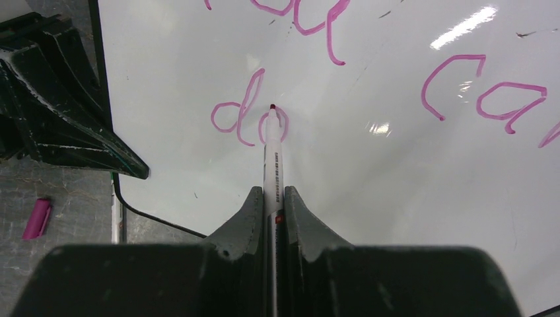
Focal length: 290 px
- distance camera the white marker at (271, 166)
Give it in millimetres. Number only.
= 139
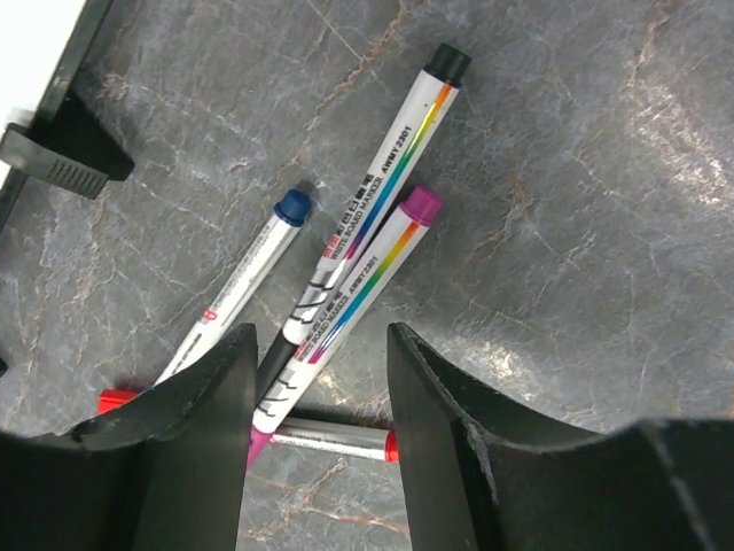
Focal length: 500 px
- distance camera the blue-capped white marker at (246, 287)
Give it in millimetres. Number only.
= 166
